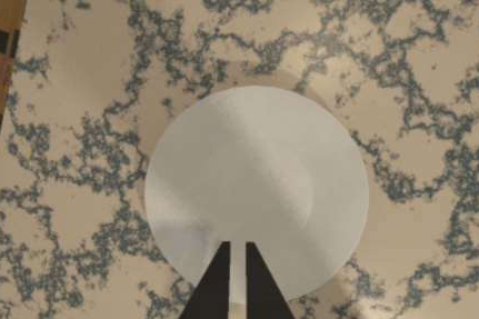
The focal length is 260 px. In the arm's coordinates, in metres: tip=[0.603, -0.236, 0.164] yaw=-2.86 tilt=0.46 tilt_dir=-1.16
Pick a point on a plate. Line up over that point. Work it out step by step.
Plate: at (258, 188)
Going straight down, the gripper lands at: (246, 195)
Offset right in the picture ≈ 0.012 m
Offset up in the picture ≈ 0.008 m
Picture right, in the arm's axes = (cos(yaw), sin(yaw)) = (cos(-2.86), sin(-2.86)) = (-0.961, -0.278)
Picture up, in the arm's axes = (-sin(yaw), cos(yaw)) = (0.278, -0.961)
Move = offset right * picture right + offset up * picture up = 0.012 * (-0.961, -0.278) + 0.008 * (0.278, -0.961) = (-0.009, -0.011) m
Target = tip + move = (0.603, -0.236) + (-0.009, -0.011) = (0.594, -0.247) m
Length of the move = sqrt((-0.009)^2 + (-0.011)^2) = 0.014 m
Lined up already (within 0.02 m)? 0.014 < 0.02, so yes
